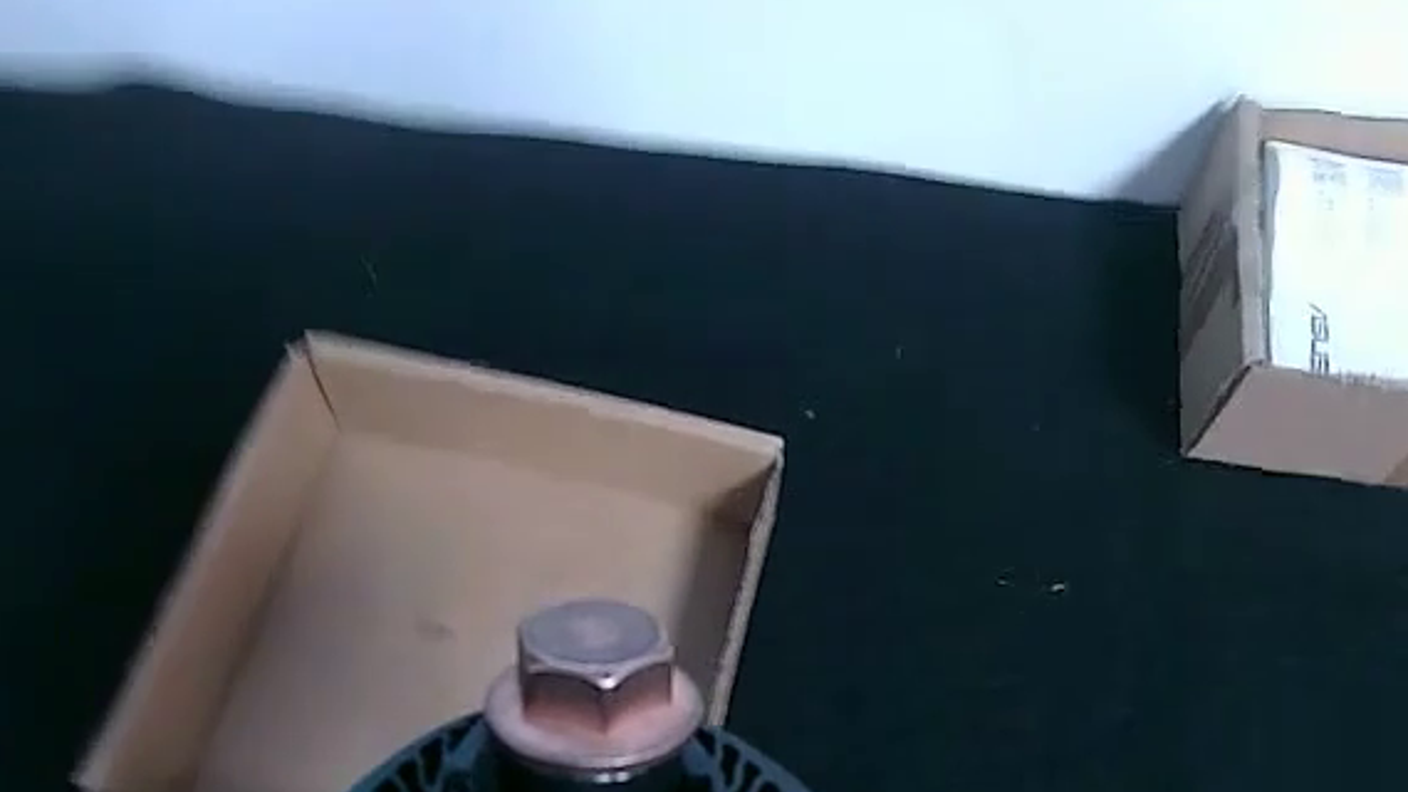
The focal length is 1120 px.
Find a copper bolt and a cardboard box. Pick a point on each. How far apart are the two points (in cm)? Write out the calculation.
Copper bolt: at (597, 701), depth: about 11.1 cm
Cardboard box: at (1253, 412), depth: about 33.9 cm
Difference across the image: about 20.1 cm
Depth difference = 33.9 - 11.1 = 22.8 cm
Straight-line distance = sqrt(difference across the image^2 + depth difference^2) = sqrt(20.1^2 + 22.8^2) = 30.4 cm
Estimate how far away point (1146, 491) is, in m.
0.363
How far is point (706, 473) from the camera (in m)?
0.356
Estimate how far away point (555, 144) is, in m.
0.450
